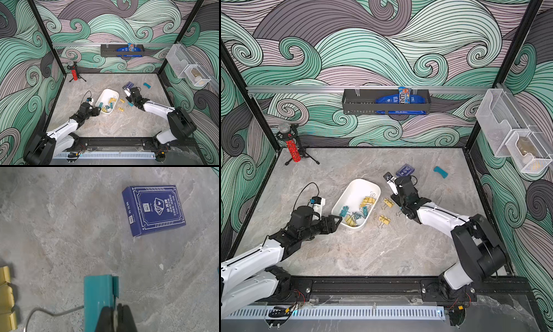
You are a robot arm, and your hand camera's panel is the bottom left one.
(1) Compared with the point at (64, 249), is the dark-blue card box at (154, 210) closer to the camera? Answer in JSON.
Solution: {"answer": false}
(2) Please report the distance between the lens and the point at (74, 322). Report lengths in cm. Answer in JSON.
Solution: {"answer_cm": 19.1}
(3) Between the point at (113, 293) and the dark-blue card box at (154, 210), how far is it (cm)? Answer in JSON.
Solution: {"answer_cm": 18.6}
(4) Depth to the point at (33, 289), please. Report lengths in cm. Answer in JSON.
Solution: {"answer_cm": 17.7}
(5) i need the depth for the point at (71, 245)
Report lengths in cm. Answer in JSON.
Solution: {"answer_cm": 20.4}
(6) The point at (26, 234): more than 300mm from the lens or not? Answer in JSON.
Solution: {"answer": false}
